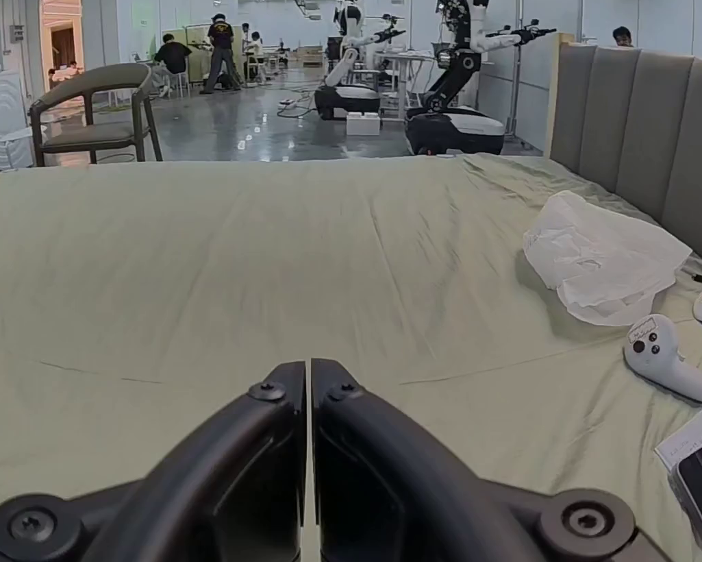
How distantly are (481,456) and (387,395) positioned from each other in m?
0.105

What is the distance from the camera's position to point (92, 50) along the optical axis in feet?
17.078

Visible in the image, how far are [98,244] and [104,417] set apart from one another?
0.374m

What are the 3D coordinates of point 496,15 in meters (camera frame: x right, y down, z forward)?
(1.518, -2.499, 3.034)

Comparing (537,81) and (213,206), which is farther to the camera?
(537,81)

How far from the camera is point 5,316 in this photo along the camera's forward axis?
38.0 centimetres

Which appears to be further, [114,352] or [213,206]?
[213,206]

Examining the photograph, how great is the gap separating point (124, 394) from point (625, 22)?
10.901 m

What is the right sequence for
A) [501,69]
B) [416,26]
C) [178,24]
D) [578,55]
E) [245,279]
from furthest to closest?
[178,24] → [416,26] → [501,69] → [578,55] → [245,279]

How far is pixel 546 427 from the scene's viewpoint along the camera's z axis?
0.327 meters

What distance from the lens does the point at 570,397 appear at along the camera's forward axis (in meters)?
0.353

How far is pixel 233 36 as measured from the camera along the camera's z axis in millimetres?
5819

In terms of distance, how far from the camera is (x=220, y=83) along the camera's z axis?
6.189 m

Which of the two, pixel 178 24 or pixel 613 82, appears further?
pixel 178 24

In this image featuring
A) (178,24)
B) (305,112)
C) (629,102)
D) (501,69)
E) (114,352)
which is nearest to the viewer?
(114,352)

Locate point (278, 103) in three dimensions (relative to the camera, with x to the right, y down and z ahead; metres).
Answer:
(-1.023, -2.507, 5.049)

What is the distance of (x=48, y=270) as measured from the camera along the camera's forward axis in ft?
1.583

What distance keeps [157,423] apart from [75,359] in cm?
13.8

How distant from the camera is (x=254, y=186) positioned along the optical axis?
2.680 feet

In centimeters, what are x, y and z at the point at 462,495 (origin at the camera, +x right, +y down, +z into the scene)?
(2.1, 4.1, 6.6)

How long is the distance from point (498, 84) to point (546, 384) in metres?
3.804

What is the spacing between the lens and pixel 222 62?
19.386 feet

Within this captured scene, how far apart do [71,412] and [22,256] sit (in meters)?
0.384
